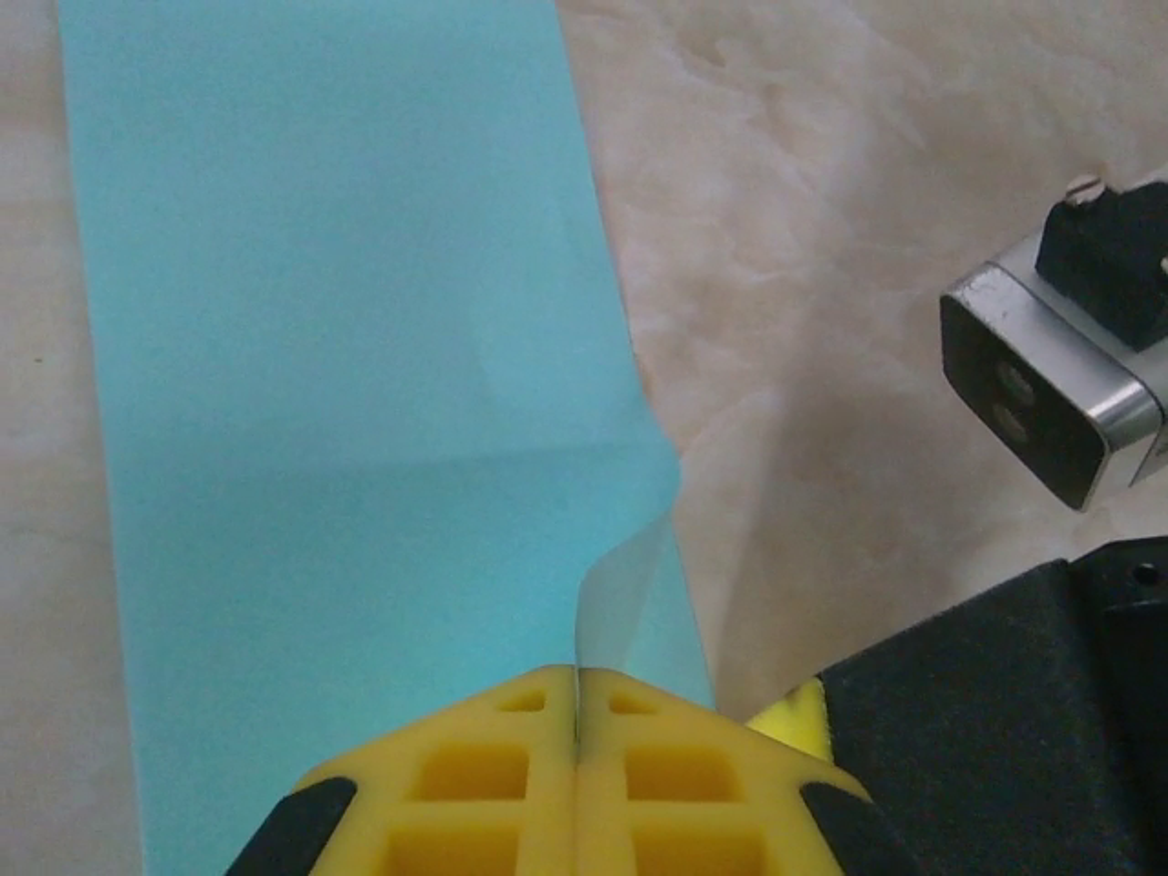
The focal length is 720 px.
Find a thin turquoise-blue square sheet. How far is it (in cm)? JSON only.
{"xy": [384, 437], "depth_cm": 13.1}
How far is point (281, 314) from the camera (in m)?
0.130
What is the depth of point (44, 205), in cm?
12.0
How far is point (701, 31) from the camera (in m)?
0.190
